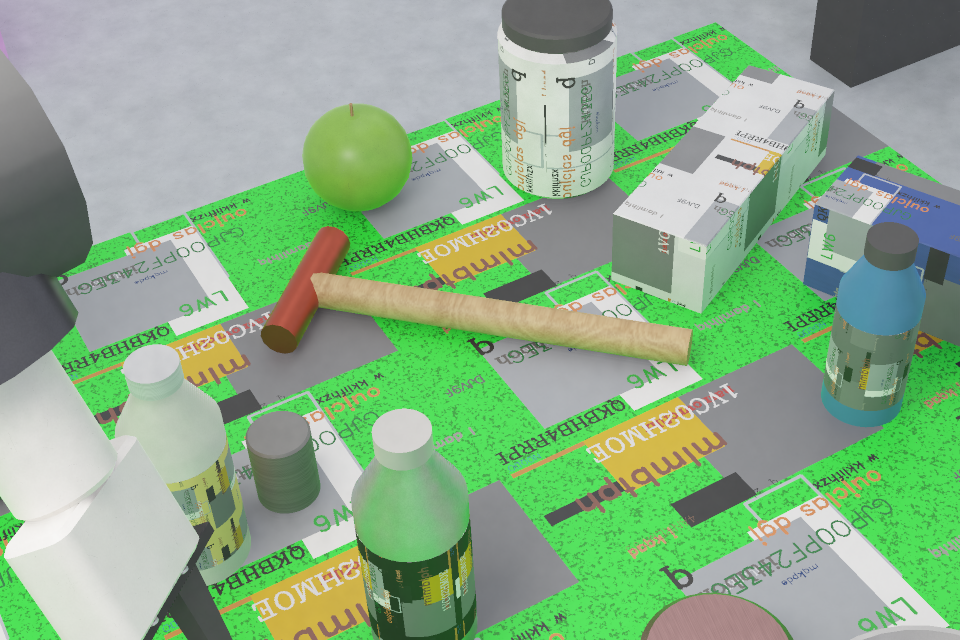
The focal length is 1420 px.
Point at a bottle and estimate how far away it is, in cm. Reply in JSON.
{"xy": [875, 329], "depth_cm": 85.5}
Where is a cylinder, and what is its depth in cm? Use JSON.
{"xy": [283, 461], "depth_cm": 84.5}
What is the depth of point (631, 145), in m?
1.149
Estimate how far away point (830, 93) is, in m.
1.082
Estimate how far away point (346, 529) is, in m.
0.867
